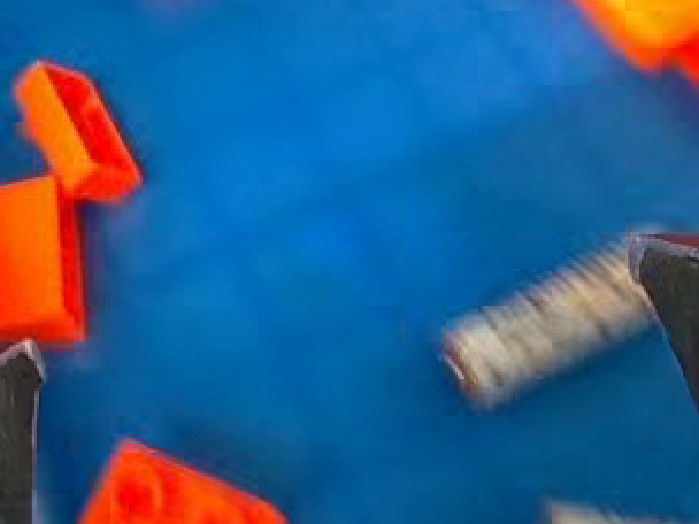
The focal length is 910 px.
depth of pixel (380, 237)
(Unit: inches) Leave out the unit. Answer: 7.4
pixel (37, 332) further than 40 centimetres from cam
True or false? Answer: False
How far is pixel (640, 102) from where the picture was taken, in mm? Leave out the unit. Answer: 203
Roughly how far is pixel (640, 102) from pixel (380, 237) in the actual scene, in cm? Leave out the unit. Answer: 6.5
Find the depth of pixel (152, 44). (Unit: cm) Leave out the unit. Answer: 20.4
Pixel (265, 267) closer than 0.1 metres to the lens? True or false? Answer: False
